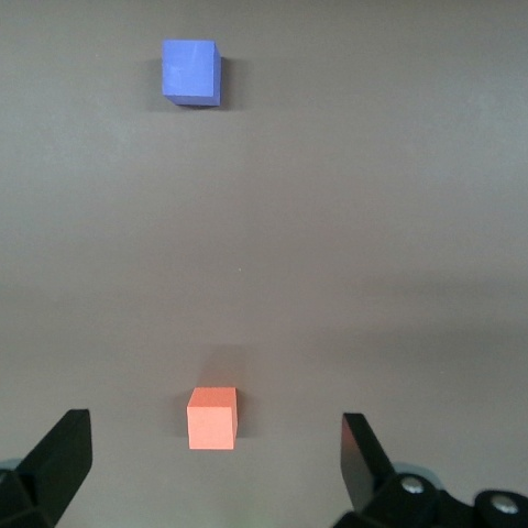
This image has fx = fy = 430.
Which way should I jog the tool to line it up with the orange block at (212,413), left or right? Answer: To reach the orange block at (212,413), the hand has to go left.
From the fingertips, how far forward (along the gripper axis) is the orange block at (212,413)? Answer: The remaining forward travel before the fingers are even with the orange block at (212,413) is 38.6 cm.
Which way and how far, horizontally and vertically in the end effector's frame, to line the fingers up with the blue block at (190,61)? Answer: The in-plane displacement from the gripper axis to the blue block at (190,61) amounts to 5.1 cm left and 25.4 cm up.
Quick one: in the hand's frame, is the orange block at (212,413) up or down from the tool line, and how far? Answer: In the gripper's frame, the vertical correction needed to align with the orange block at (212,413) is 18.3 cm down.
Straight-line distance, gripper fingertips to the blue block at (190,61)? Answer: The gap between the jaw tips and the blue block at (190,61) is about 43.6 cm.
